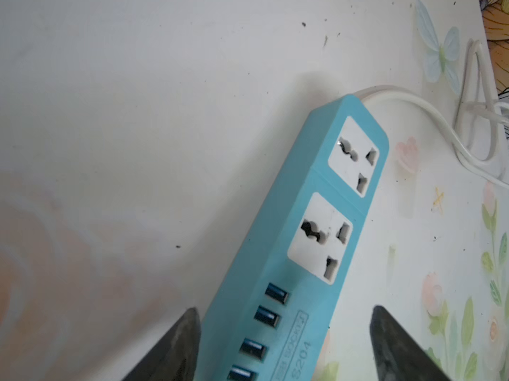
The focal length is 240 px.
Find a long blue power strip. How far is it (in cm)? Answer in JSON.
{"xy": [268, 317], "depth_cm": 10.6}
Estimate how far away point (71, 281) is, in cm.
9.3
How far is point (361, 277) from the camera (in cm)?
18.2
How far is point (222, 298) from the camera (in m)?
0.117
